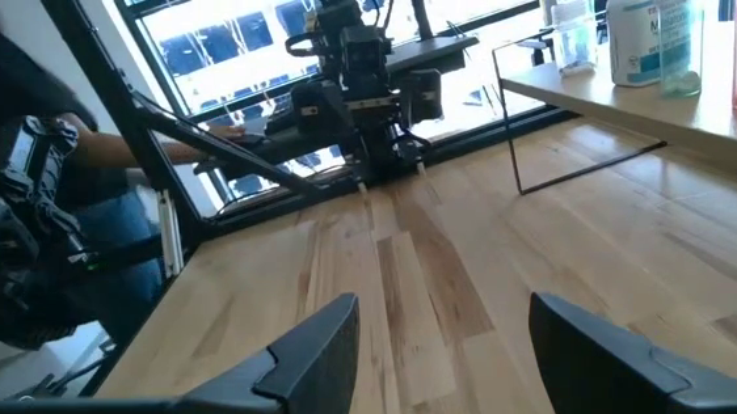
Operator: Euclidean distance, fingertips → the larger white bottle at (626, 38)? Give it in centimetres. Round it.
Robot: From the end effector fingertips to the larger white bottle at (626, 38) it is 28 cm.
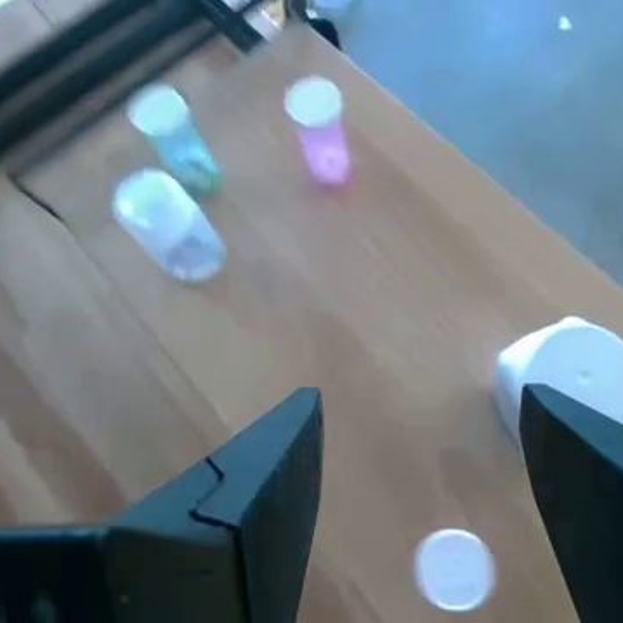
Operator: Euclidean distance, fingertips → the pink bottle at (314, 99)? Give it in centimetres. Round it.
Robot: From the end effector fingertips to the pink bottle at (314, 99) it is 20 cm.
